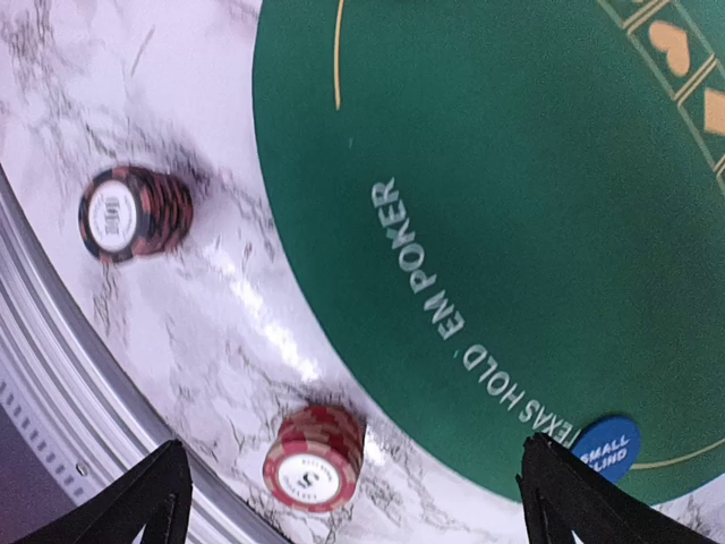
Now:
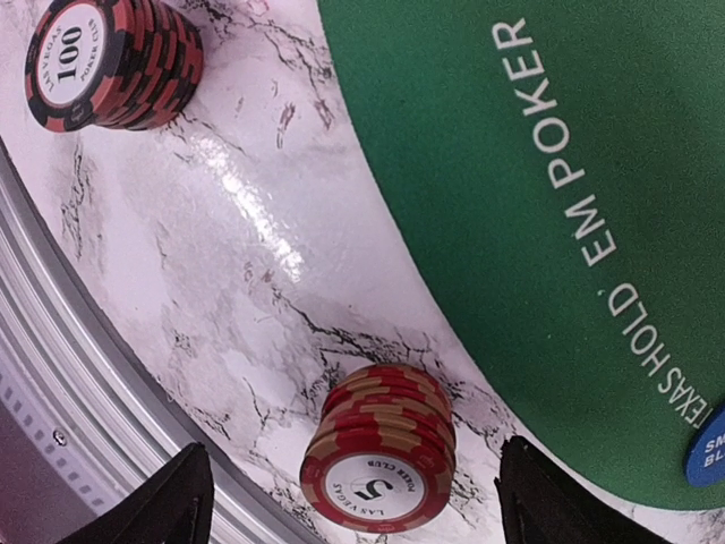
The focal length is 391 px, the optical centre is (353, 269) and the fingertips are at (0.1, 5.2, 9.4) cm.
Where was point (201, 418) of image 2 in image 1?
[197, 446]
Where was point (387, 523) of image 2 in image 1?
[320, 504]
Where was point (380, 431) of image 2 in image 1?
[307, 441]
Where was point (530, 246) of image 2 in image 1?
[402, 327]
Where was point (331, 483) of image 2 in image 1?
[281, 476]
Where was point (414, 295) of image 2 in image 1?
[331, 360]
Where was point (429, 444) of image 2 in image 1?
[338, 449]
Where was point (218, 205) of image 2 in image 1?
[206, 305]
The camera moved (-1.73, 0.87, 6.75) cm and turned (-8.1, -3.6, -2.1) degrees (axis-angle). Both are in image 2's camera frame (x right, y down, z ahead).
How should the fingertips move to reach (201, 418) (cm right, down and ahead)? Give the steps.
Match in image 1: (197, 446)
Lens distortion: too large to triangulate
Estimated depth: about 13.4 cm
Right of the camera: about -5.8 cm
Down from the camera: about 5.7 cm
From the fingertips = (right, down, depth) - fingertips = (-5.8, 5.7, 13.4) - (0.1, 5.2, 9.4) = (-5.9, 0.5, 4.0) cm
Is that point where the fingertips would close? no
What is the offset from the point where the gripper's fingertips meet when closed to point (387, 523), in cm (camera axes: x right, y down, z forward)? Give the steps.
Match in image 1: (320, 504)
Lens distortion: significant, but it mostly cancels in the depth
With the camera's turn undone = (320, 504) rotated by (8.1, 3.6, 2.1) degrees = (339, 433)
Disparity in y = 433 - 523 = -90 px
Pixels from centre = 433 - 269 = 164 px
Depth = (focal length * move down - pixels from centre * move ahead) / disparity = (391 * 0.87 - 164 * 6.75) / (-90) = (340.17 - 1107) / (-90) = -766.83 / (-90) = 8.5 cm
Right of the camera: about 0.9 cm
Down from the camera: about 6.5 cm
From the fingertips = (right, down, depth) - fingertips = (0.9, 6.5, 8.5) - (0.1, 5.2, 9.4) = (0.8, 1.3, -0.9) cm
Is that point where the fingertips would close? yes
